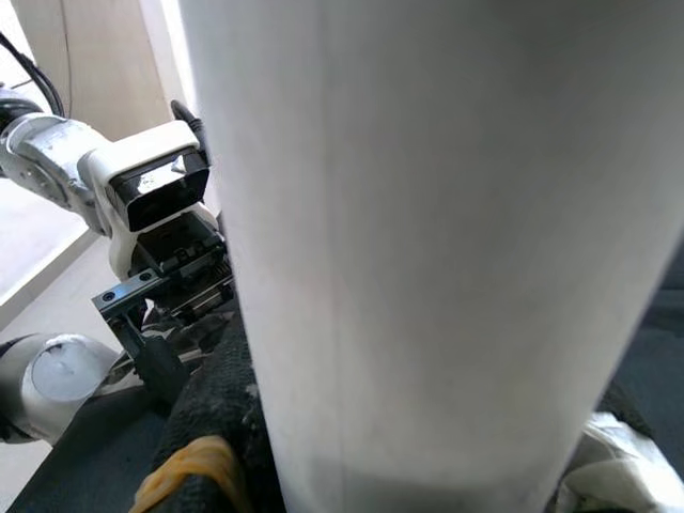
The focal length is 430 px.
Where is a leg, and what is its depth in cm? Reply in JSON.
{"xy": [450, 247], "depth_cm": 4.5}
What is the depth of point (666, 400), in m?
0.213
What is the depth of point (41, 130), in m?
0.289
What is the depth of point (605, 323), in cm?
5.1
